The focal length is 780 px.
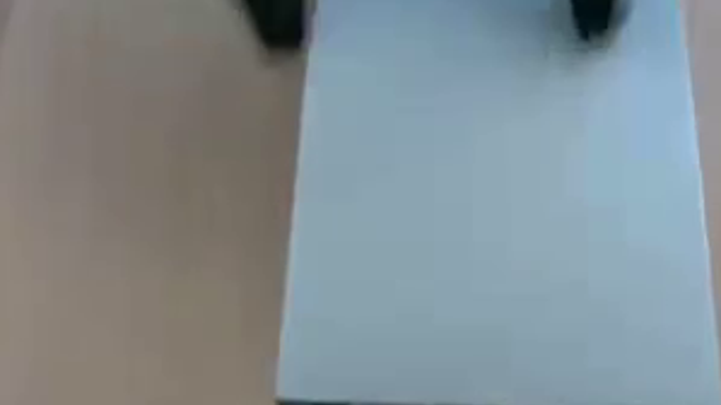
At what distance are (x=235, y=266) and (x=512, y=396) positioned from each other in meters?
0.086

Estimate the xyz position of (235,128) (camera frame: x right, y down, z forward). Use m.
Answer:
(-0.028, -0.016, 0.179)

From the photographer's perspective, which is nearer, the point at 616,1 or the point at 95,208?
the point at 616,1

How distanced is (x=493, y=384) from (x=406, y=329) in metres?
0.012

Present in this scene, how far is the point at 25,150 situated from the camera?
0.174 metres

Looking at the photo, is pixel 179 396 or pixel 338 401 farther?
pixel 179 396

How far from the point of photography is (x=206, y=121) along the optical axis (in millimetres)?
180

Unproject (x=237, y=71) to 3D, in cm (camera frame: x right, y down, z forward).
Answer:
(-2.8, -3.0, 18.7)

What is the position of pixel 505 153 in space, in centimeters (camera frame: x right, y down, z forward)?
(1.9, -0.6, 10.3)

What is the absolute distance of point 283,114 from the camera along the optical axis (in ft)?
0.596

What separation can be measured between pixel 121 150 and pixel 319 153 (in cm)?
8.4

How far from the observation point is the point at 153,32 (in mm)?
191

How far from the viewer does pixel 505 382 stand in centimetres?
8.9

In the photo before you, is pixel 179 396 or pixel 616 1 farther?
pixel 179 396

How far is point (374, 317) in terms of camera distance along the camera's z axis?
9.4 centimetres

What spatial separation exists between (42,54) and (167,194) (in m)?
0.047

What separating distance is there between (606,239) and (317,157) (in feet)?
0.127

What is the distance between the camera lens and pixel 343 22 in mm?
115

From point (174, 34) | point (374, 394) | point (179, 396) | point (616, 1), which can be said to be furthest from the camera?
point (174, 34)

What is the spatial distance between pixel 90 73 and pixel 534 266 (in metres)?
0.127

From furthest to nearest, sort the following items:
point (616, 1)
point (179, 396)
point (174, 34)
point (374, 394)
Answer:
point (174, 34) → point (179, 396) → point (616, 1) → point (374, 394)

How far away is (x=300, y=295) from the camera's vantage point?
0.313ft

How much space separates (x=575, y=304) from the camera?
0.093m
